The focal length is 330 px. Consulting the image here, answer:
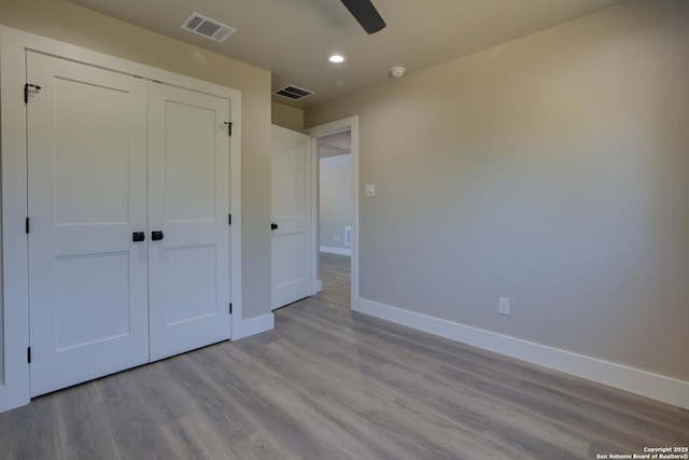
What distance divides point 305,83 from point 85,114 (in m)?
1.94

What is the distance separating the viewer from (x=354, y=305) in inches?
147

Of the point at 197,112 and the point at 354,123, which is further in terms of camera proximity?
the point at 354,123

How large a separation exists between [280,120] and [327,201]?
14.3 feet

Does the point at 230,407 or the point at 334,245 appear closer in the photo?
the point at 230,407

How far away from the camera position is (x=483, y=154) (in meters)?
2.70

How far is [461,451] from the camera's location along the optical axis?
5.16ft

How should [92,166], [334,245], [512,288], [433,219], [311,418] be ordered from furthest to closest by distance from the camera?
[334,245], [433,219], [512,288], [92,166], [311,418]

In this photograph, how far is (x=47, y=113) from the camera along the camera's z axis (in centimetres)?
198

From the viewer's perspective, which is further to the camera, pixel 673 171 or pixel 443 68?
pixel 443 68

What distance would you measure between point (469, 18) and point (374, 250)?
7.19 feet

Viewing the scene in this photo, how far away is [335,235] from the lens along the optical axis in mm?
8227

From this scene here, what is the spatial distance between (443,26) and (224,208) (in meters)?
2.20

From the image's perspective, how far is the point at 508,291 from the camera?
8.52 ft

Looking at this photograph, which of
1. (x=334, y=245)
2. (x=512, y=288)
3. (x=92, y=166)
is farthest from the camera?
(x=334, y=245)

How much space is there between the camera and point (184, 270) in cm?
260

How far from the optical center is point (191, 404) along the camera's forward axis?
1952mm

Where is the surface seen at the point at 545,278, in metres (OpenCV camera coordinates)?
(1.49, 0.36, 2.42)

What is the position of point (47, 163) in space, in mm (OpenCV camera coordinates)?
(-1818, -409, 1992)

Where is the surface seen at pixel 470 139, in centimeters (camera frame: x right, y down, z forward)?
(108, -77, 277)

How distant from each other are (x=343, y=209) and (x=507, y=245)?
18.1 feet

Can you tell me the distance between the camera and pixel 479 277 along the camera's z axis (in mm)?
2756

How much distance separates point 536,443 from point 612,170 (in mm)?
1728
